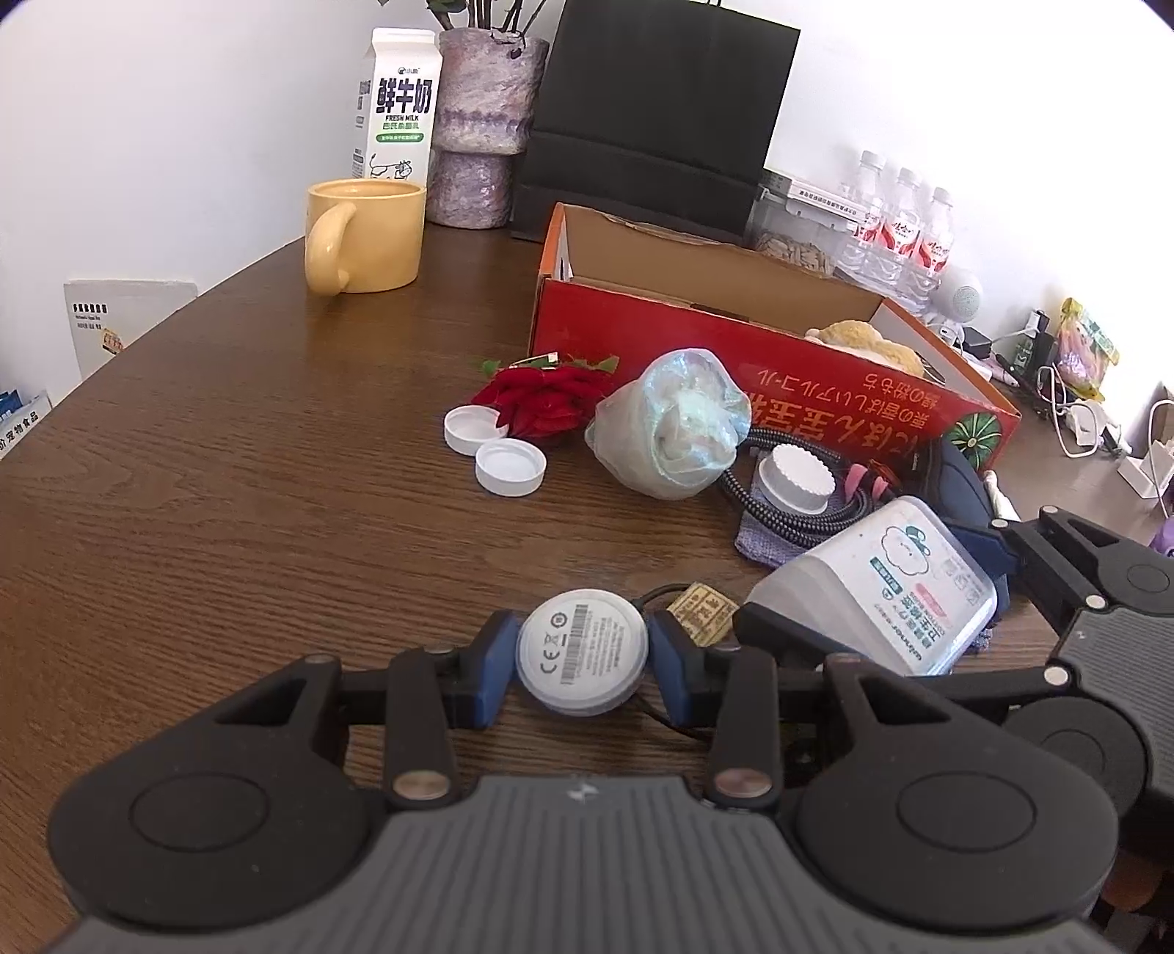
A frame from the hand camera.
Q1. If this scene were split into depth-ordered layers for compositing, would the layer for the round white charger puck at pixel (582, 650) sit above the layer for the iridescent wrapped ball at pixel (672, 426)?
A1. Yes.

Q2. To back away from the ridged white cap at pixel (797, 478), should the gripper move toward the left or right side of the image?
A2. Left.

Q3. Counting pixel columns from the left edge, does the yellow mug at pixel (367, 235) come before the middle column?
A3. Yes.

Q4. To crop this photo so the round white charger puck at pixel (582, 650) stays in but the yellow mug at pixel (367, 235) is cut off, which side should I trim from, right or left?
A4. Left.

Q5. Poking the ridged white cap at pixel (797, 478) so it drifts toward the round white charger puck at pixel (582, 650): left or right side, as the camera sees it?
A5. Right.

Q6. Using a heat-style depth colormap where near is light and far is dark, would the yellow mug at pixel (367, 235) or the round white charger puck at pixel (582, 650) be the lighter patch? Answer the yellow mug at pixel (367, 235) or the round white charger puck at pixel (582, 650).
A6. The round white charger puck.

